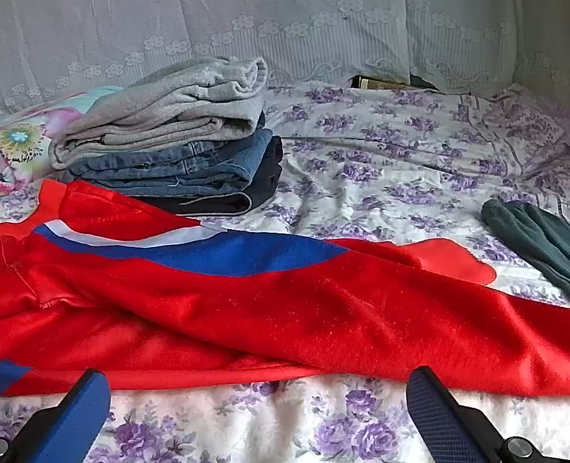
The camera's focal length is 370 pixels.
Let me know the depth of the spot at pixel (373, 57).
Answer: approx. 643 mm
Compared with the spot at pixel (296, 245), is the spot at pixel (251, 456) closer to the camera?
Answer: yes
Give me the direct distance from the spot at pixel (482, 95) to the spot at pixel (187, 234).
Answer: approx. 659 mm
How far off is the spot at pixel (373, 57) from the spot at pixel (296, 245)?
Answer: approx. 536 mm
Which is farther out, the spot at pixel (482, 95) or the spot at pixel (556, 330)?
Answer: the spot at pixel (482, 95)
